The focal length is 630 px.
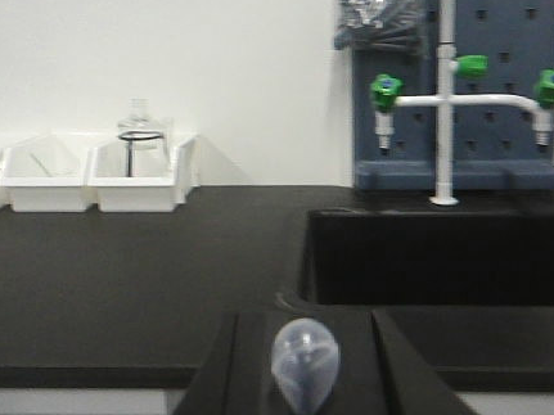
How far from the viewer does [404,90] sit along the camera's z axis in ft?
4.110

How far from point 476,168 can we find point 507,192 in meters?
0.073

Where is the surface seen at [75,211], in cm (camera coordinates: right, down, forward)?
(-37.1, 0.7, 118.9)

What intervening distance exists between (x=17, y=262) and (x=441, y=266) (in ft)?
2.285

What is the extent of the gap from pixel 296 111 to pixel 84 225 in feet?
1.610

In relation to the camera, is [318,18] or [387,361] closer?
[387,361]

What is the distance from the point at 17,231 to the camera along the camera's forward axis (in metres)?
1.073

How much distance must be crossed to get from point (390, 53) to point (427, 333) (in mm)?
722

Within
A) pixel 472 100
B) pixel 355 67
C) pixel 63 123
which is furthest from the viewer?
pixel 63 123

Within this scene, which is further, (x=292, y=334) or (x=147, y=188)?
(x=147, y=188)

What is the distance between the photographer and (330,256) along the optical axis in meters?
1.151

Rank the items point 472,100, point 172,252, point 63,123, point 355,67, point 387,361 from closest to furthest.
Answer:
point 387,361
point 172,252
point 472,100
point 355,67
point 63,123

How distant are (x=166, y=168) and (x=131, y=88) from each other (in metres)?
0.227

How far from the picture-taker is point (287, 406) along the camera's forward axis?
0.309 ft

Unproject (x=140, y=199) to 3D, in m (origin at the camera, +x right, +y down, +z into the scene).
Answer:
(-0.247, -0.014, 1.163)

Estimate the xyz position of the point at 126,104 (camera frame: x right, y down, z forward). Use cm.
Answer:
(-31.7, -21.8, 135.1)

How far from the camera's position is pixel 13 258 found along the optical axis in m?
0.936

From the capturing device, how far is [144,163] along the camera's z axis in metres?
1.212

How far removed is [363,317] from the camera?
120mm

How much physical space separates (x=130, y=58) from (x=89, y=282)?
2.093ft

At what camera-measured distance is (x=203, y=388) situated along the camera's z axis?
9.9 cm

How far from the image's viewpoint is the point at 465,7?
3.960 feet

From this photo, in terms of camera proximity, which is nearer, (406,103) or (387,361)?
(387,361)
